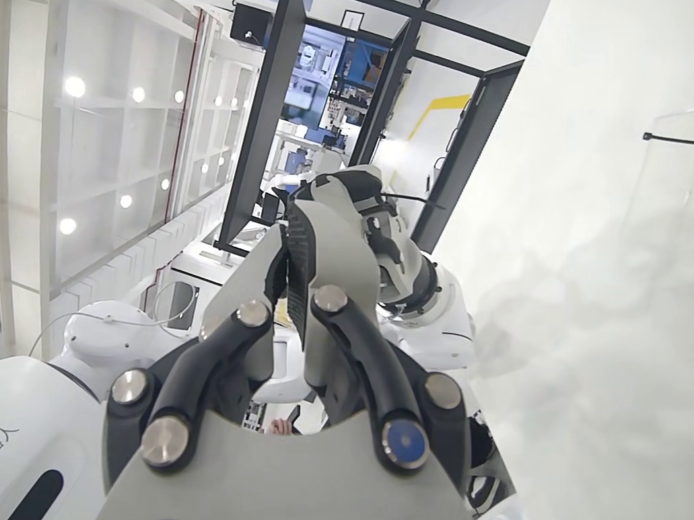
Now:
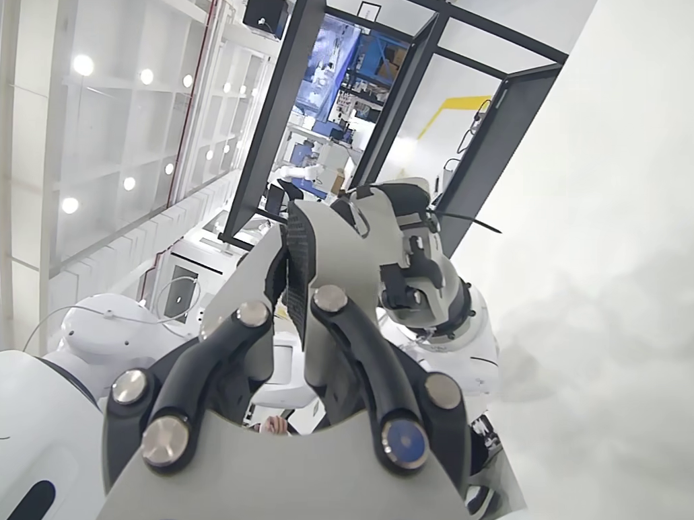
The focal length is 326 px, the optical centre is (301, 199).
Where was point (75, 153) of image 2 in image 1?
[70, 174]
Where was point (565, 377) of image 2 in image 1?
[535, 347]
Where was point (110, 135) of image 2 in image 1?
[104, 154]
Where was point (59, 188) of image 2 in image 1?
[56, 209]
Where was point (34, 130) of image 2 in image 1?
[29, 153]
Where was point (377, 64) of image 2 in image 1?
[364, 70]
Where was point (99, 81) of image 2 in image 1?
[91, 101]
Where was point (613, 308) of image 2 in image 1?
[572, 278]
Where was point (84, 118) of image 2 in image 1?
[78, 139]
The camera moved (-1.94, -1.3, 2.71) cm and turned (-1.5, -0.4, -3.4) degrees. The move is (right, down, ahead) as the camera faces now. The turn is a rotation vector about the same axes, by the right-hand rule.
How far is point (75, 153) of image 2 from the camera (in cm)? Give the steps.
In image 1: (70, 174)
Lens distortion: small
Without the rotation = (70, 174) rotated by (1.5, 0.4, 3.4) degrees = (75, 152)
Parallax in y = 152 - 153 = -1 px, too small to triangulate
Depth by eye ≈ 309.8 cm
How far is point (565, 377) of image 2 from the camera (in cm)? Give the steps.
In image 1: (535, 347)
Lens distortion: too large to triangulate
Depth by eye ≈ 28.4 cm
